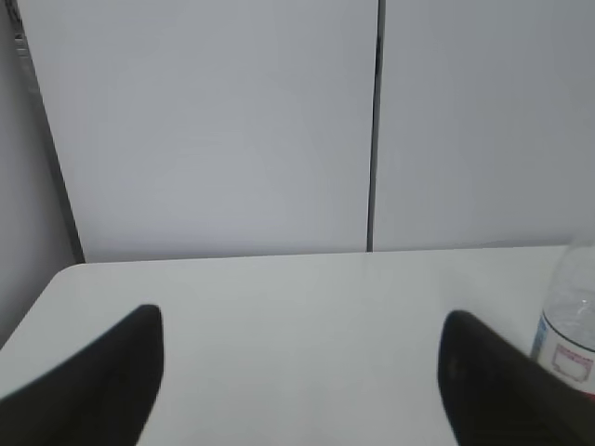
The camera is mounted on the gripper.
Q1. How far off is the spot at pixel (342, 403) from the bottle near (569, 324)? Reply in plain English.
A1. The estimated distance from the spot at pixel (342, 403) to the bottle near (569, 324) is 19.4 cm.

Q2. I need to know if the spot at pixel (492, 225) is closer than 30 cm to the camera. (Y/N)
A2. N

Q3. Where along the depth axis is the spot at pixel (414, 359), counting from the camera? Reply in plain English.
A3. The spot at pixel (414, 359) is at a depth of 44.3 cm.

